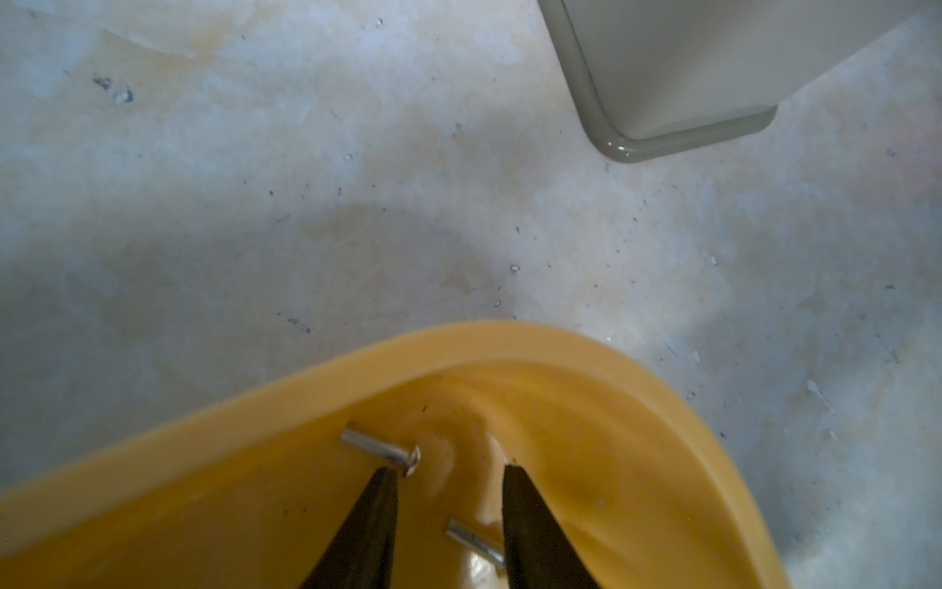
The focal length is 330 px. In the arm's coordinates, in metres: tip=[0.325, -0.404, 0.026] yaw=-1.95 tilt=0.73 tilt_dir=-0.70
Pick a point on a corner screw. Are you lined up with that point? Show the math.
Corner screw: at (379, 452)
Where the gripper would land, going straight down: (457, 472)
Error right in the image ≈ -0.023 m
Error up in the image ≈ 0.007 m
Image right, in the arm's axes = (cos(yaw), sin(yaw)) = (cos(-1.95), sin(-1.95)) = (-0.370, -0.929)
Image up, in the arm's axes = (-sin(yaw), cos(yaw)) = (0.929, -0.370)
Move = error right × image right + error up × image up = -0.023 × (-0.370, -0.929) + 0.007 × (0.929, -0.370) = (0.015, 0.019) m
Goal = tip + move = (0.325, -0.404) + (0.015, 0.019) = (0.340, -0.385) m
Length of the move = √(0.015² + 0.019²) = 0.024 m
Lined up (within 0.02 m)? 0.024 ≥ 0.02, so no
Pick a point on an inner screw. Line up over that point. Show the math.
Inner screw: at (474, 543)
Where the gripper would land, going straight down: (457, 472)
Error right in the image ≈ 0.005 m
Error up in the image ≈ -0.018 m
Image right, in the arm's axes = (cos(yaw), sin(yaw)) = (cos(-1.95), sin(-1.95)) = (-0.370, -0.929)
Image up, in the arm's axes = (-sin(yaw), cos(yaw)) = (0.929, -0.370)
Move = error right × image right + error up × image up = 0.005 × (-0.370, -0.929) + (-0.018) × (0.929, -0.370) = (-0.019, 0.002) m
Goal = tip + move = (0.325, -0.404) + (-0.019, 0.002) = (0.306, -0.402) m
Length of the move = √((-0.019)² + 0.002²) = 0.019 m
Lined up to begin with (within 0.02 m)? 0.019 < 0.02, so yes
